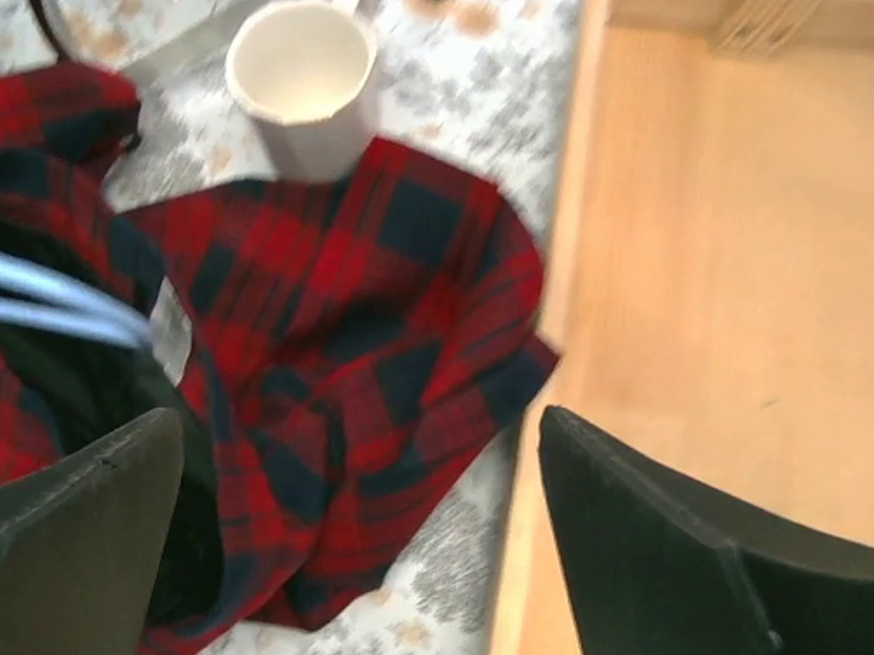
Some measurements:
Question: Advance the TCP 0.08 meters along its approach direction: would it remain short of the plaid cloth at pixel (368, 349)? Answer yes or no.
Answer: yes

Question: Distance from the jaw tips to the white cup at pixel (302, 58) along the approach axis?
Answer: 0.284 meters

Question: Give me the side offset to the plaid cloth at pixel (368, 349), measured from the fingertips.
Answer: right 0.002 meters

